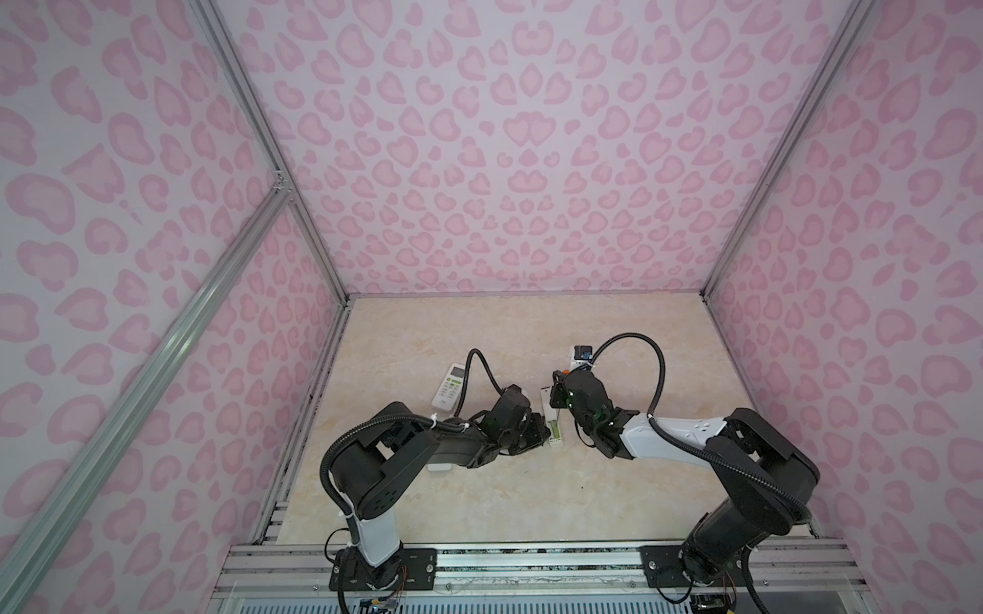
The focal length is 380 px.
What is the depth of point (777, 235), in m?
0.961
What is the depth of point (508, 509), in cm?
82.4
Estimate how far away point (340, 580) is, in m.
0.677
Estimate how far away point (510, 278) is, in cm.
122.8
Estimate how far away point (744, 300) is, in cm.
110.5
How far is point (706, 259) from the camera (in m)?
1.178
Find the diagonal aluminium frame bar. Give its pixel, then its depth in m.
(123, 412), 0.535 m
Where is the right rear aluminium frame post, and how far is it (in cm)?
(790, 137), 87.0 cm
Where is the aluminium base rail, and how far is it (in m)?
(461, 567), 0.763 m
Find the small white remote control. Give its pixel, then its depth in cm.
(447, 467), 88.2 cm
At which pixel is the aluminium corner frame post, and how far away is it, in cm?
(242, 89), 77.3 cm
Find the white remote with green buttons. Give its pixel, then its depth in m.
(451, 384), 1.001 m
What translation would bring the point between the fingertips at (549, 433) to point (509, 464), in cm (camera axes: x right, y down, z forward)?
-9.5, 6.6, -2.6
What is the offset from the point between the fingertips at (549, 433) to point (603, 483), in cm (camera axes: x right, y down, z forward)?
11.5, 9.8, -5.6
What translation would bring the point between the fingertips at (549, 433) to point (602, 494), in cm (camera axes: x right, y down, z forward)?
11.0, 11.7, -6.5
